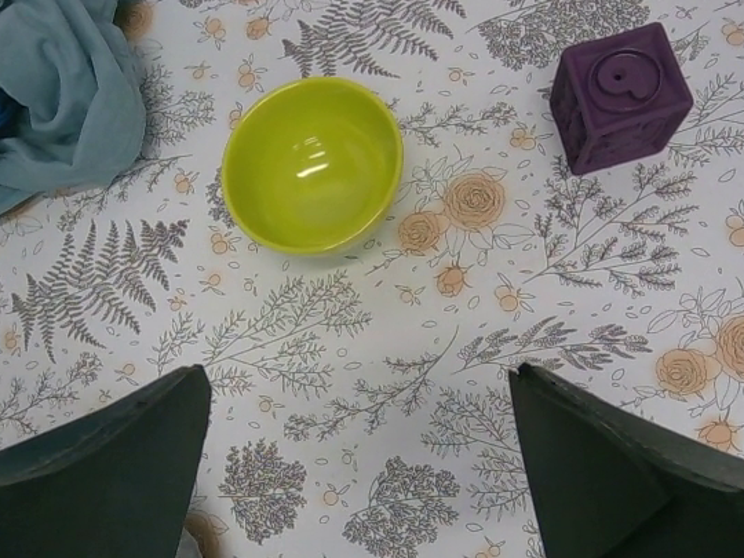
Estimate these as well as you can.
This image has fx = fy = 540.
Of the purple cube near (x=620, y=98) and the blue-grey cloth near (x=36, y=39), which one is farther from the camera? the blue-grey cloth
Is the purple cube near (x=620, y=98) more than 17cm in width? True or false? false
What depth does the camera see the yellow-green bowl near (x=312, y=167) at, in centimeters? about 35.1cm
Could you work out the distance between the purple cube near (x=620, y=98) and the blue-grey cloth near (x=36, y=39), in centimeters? about 35.5cm
